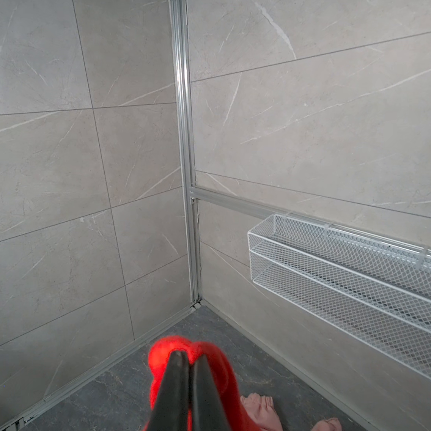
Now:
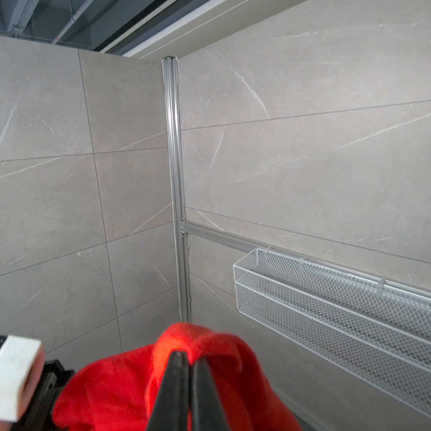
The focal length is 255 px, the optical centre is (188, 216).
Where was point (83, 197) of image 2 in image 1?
[84, 158]
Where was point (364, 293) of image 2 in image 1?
[400, 264]
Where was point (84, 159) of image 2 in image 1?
[82, 115]
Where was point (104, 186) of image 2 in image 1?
[106, 146]
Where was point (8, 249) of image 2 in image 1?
[5, 214]
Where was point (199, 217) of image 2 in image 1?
[210, 181]
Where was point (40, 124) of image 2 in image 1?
[30, 72]
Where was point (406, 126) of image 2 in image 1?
out of view
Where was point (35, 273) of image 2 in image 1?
[37, 239]
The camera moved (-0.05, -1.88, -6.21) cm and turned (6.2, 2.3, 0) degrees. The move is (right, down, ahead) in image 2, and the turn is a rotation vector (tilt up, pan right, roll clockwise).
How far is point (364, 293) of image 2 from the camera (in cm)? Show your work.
Same point in image 1: (400, 264)
Lens distortion: small, but non-square pixels can throw off triangulation
Depth by eye ≈ 51.5 cm
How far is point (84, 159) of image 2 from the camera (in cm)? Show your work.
Same point in image 1: (82, 115)
Lens distortion: small, but non-square pixels can throw off triangulation
Depth by eye ≈ 71.5 cm
